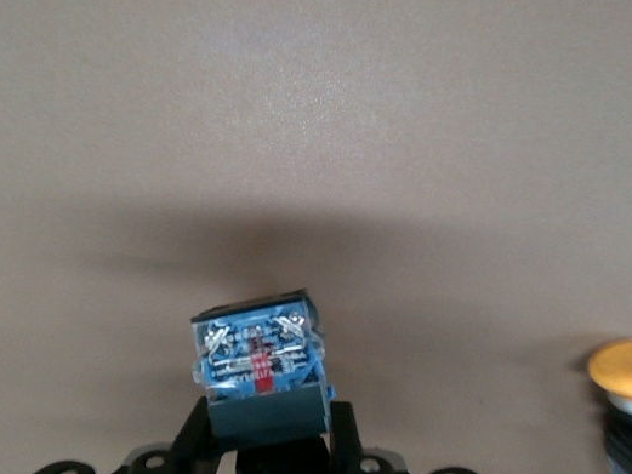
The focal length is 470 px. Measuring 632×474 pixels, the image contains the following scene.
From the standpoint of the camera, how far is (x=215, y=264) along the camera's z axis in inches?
7.84

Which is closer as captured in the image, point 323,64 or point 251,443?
point 251,443

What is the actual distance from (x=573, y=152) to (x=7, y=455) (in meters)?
0.284

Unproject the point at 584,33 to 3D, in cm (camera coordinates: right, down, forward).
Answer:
(10.6, -8.0, 18.9)

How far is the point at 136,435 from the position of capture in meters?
0.209

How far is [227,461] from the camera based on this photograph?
212 mm

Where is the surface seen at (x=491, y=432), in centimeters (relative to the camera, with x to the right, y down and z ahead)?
(8.1, 9.0, 21.3)

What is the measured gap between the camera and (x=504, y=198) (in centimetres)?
19.8

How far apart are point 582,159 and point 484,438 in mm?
131

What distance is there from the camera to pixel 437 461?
0.215 metres

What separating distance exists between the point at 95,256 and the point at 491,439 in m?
0.196

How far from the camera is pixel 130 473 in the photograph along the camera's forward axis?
11.0cm

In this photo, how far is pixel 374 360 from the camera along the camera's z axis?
207mm

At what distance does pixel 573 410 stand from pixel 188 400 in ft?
0.578

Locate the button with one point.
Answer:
(261,359)

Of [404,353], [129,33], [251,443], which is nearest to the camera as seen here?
[251,443]

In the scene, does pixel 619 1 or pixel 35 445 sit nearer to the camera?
pixel 619 1

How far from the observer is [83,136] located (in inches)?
7.48
